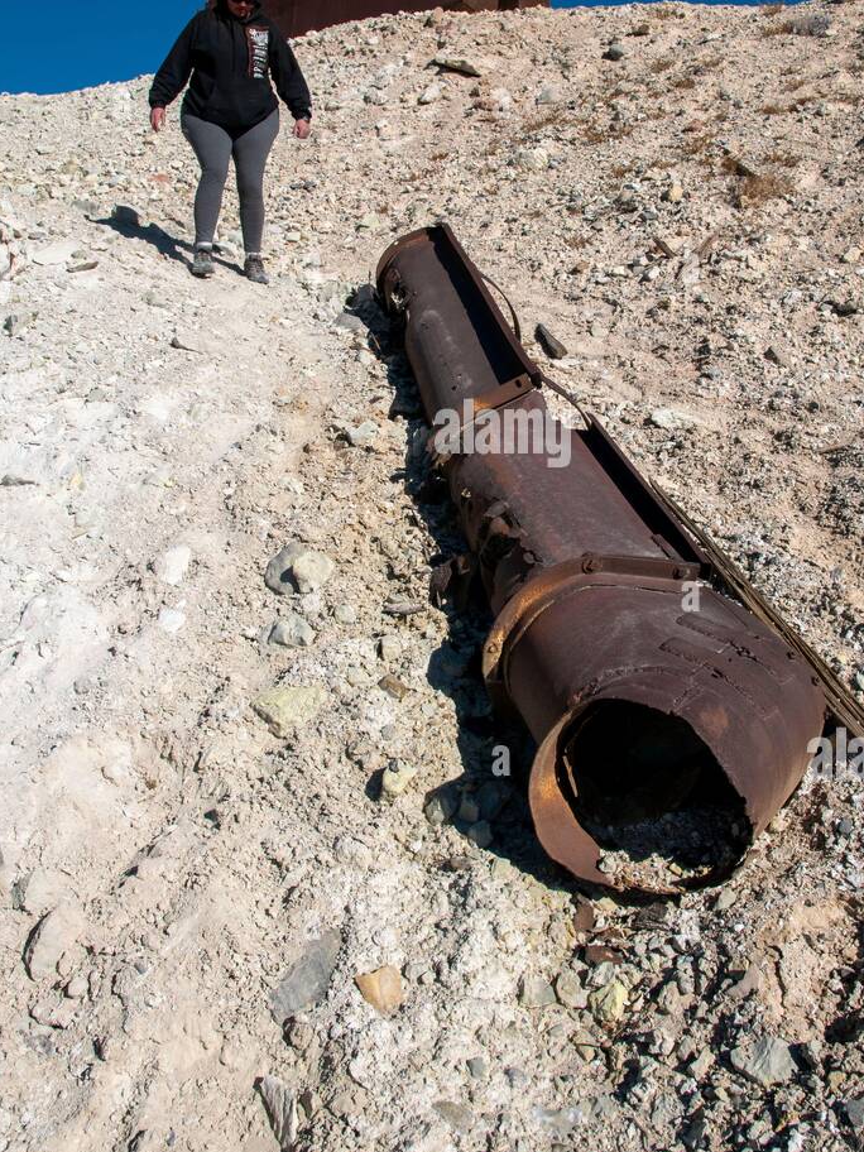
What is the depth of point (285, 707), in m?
3.404
